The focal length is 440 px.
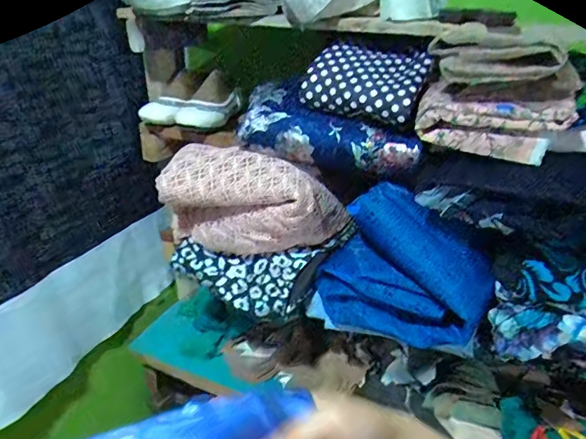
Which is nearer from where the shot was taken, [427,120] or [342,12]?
[427,120]

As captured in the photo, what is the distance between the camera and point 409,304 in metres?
0.654

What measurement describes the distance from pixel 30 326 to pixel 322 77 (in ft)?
2.363

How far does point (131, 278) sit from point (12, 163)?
38.1 centimetres

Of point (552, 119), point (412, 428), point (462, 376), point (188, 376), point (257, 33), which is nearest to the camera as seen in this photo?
point (412, 428)

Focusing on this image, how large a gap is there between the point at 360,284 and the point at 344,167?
188mm

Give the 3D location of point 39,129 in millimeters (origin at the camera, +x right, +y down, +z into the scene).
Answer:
(-442, -157, 769)

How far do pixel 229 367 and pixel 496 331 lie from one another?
57.8cm

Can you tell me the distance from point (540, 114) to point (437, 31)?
18.9 cm

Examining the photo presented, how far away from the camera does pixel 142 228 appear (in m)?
1.026

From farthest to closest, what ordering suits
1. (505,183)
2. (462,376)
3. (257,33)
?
(462,376) > (257,33) > (505,183)

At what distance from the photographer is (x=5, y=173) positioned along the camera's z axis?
2.381ft

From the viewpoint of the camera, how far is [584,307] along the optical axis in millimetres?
568

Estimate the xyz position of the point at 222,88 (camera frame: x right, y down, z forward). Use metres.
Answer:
(-0.137, -0.254, 0.850)

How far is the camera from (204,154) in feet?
2.488

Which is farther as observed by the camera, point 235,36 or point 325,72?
point 235,36

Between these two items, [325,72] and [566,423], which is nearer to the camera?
[325,72]

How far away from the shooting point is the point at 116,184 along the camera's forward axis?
94.6 centimetres

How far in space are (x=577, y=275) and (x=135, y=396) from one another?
0.957m

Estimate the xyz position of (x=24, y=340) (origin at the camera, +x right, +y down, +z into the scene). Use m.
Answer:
(-0.514, 0.232, 0.844)

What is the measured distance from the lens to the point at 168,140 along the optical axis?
0.894 m

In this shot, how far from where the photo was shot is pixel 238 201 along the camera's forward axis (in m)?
0.707

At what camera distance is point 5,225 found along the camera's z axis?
743 millimetres
